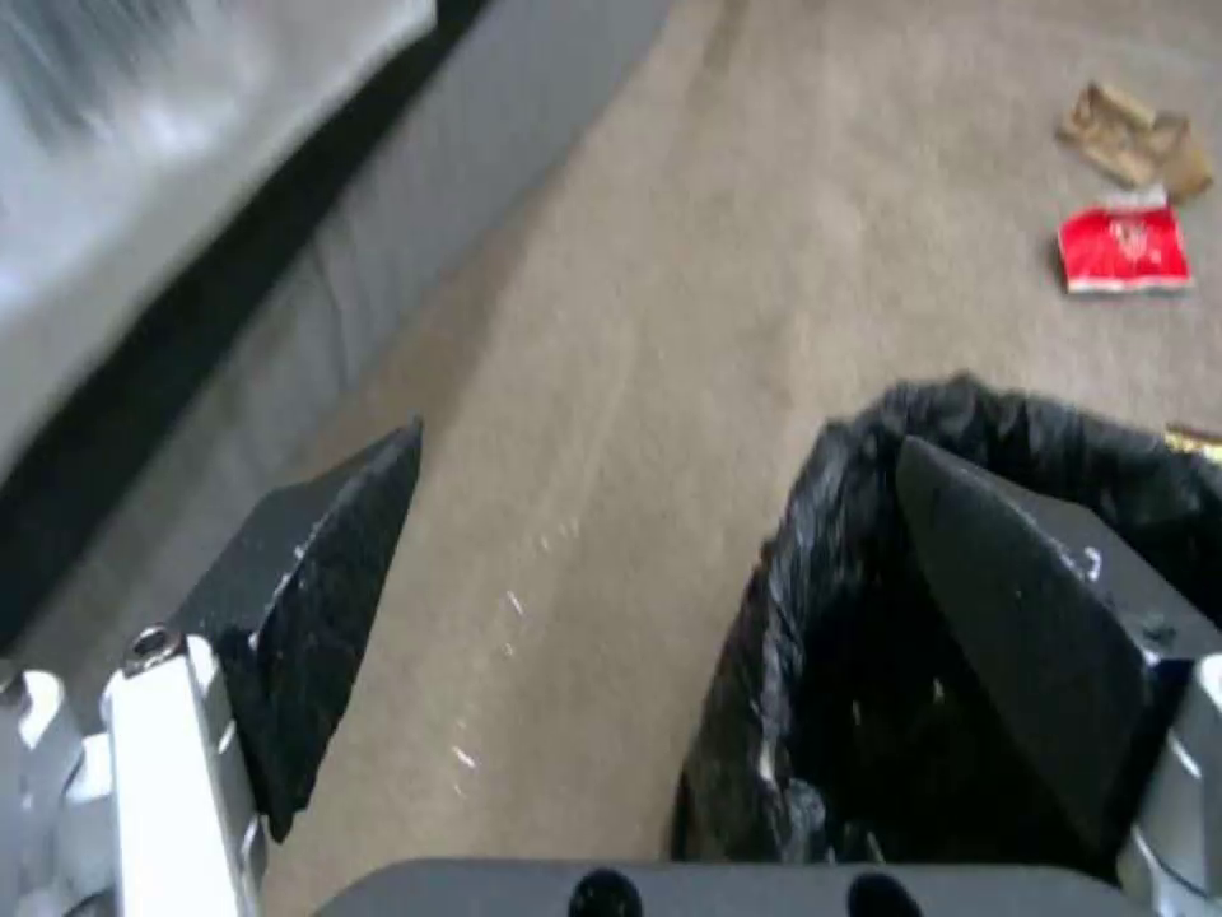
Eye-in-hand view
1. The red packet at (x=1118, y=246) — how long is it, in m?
0.15
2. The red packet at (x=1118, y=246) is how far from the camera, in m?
0.74
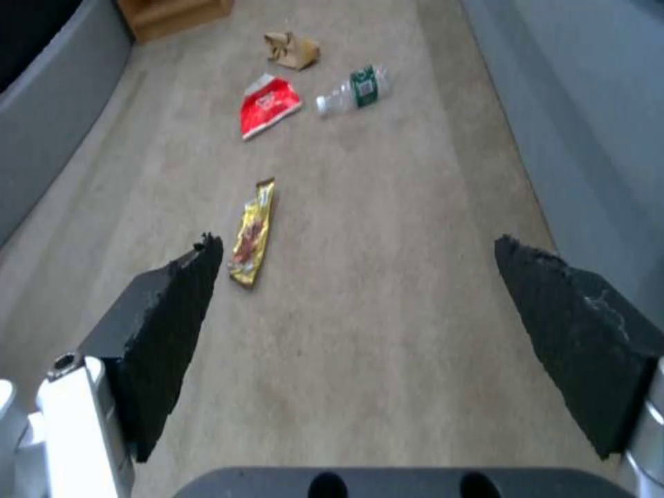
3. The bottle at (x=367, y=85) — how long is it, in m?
0.17
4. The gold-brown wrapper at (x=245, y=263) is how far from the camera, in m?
0.64
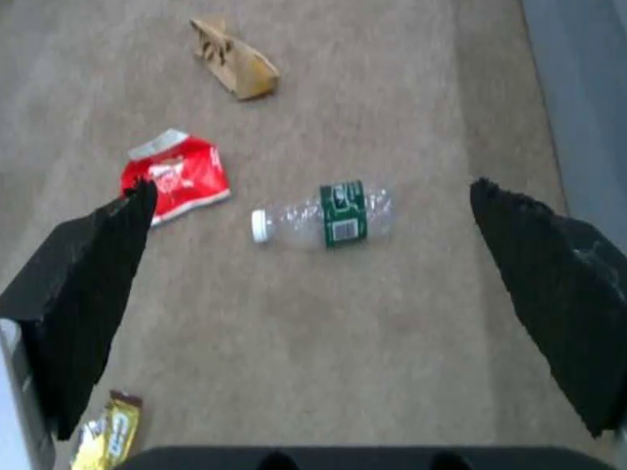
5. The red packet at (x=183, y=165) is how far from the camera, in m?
0.55
